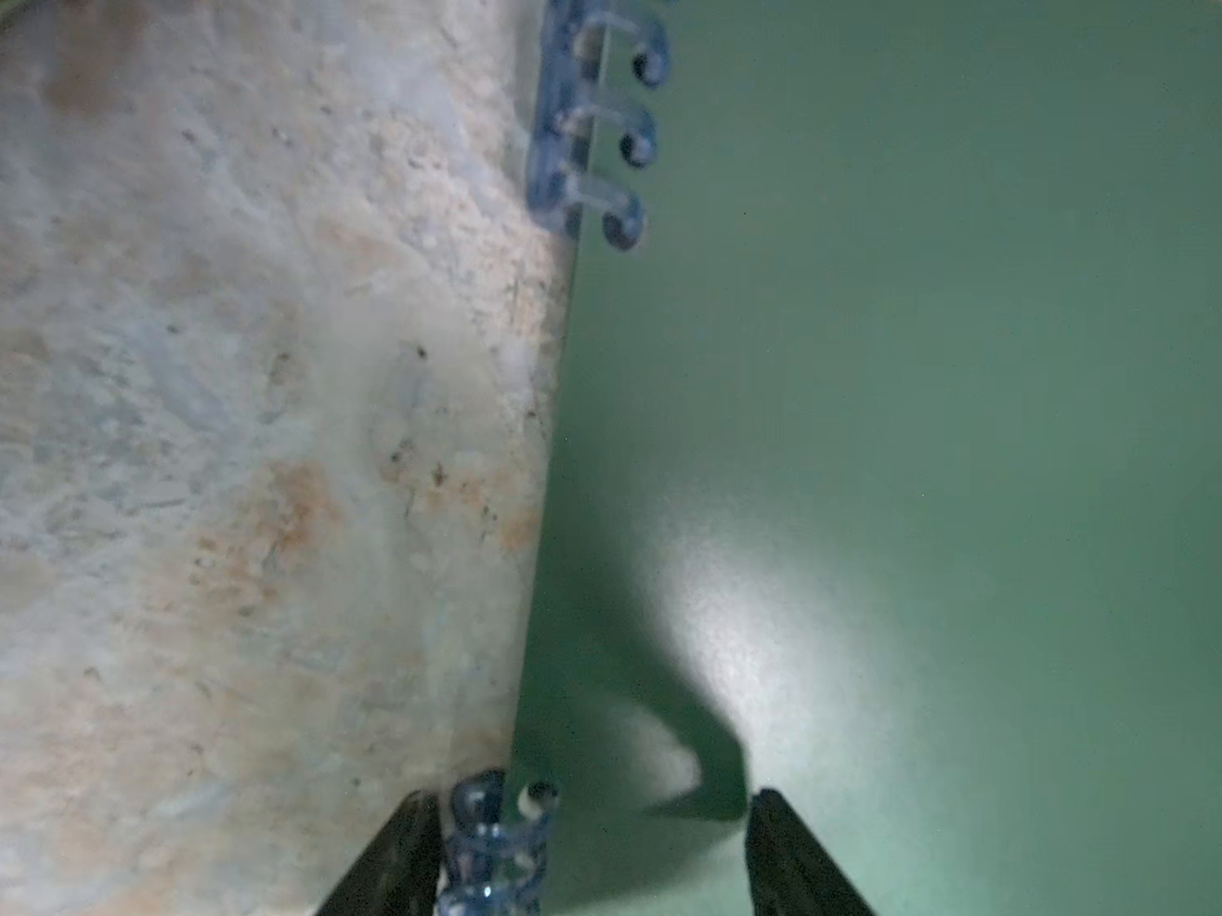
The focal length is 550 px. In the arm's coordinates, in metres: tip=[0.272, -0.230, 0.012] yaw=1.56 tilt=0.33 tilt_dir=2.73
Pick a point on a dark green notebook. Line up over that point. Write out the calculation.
Dark green notebook: pixel (966, 545)
Going straight down, the gripper lands at: (592, 796)
Gap right in the image ≈ 0.068 m
Gap up in the image ≈ 0.042 m
Image right, in the arm's axes = (cos(yaw), sin(yaw)) = (cos(1.56), sin(1.56)) = (0.011, 1.000)
Image up, in the arm's axes = (-sin(yaw), cos(yaw)) = (-1.000, 0.011)
Move = gap right × image right + gap up × image up = 0.068 × (0.011, 1.000) + 0.042 × (-1.000, 0.011) = (-0.041, 0.068) m
Target = tip + move = (0.272, -0.230) + (-0.041, 0.068) = (0.231, -0.162) m
Length of the move = √((-0.041)² + 0.068²) = 0.079 m
Already lined up (within 0.02 m)? 0.079 ≥ 0.02, so no
